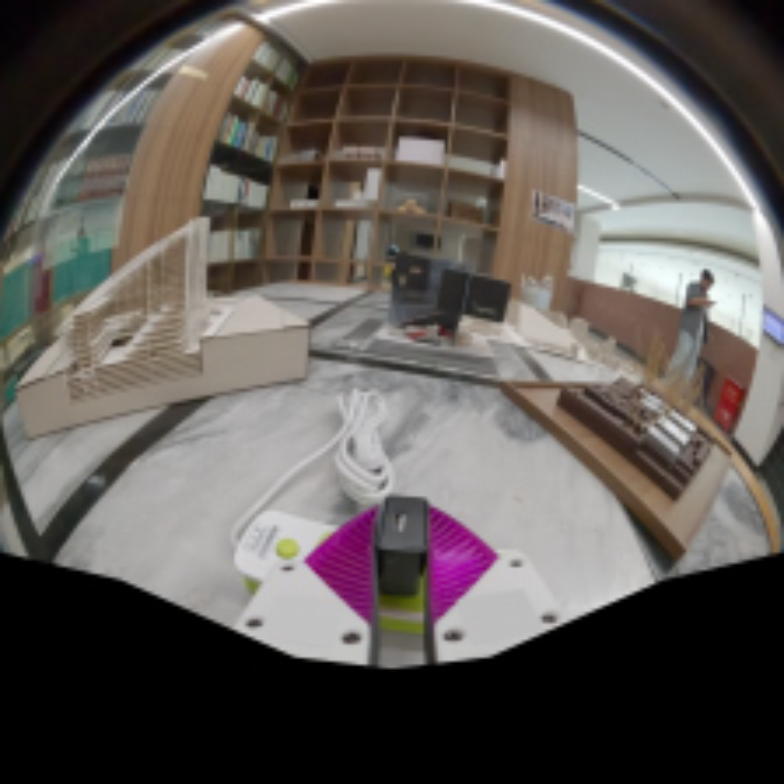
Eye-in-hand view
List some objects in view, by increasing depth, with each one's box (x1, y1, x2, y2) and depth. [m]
white power strip: [234, 511, 332, 581]; 0.174 m
white coiled cable: [231, 388, 392, 546]; 0.254 m
black box: [462, 276, 511, 322]; 0.634 m
book: [206, 231, 231, 262]; 1.927 m
book: [364, 168, 382, 203]; 2.297 m

